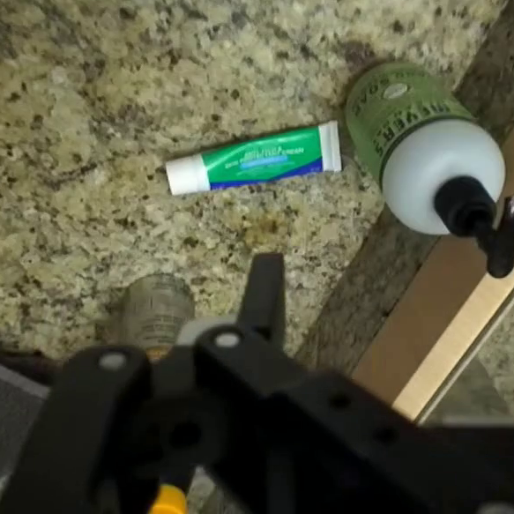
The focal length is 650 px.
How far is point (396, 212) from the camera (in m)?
0.342
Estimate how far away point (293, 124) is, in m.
0.434
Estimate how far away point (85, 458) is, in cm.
8.6
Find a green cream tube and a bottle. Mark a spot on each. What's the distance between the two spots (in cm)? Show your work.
Green cream tube: at (294, 153), depth ~ 43.3 cm
Bottle: at (432, 158), depth ~ 32.1 cm
Gap across the image ~ 7.7 cm
Depth gap = 43.3 - 32.1 = 11.2 cm
Distance = sqrt(gap across the image**2 + depth gap**2) = sqrt(7.7**2 + 11.2**2) = 13.6 cm
